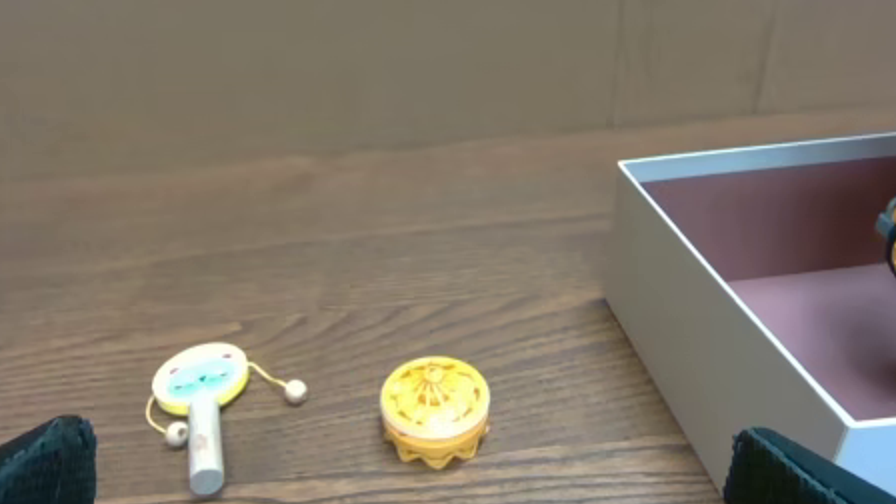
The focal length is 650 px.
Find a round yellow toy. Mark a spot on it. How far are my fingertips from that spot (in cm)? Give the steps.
Where the fingertips would meet: pixel (408, 450), depth ≈ 9.5 cm
Round yellow toy: pixel (435, 399), depth ≈ 30.5 cm
Forward = object depth − fingertip depth = 30.5 − 9.5 = 21.0 cm
Right of the fingertips ≈ 1.0 cm
Down from the fingertips ≈ 5.0 cm
Distance = √(forward² + right² + down²) = √(21.0² + 1.0² + 5.0²) = 21.6 cm
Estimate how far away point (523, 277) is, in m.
0.422
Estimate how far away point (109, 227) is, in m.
0.522
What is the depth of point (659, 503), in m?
0.273
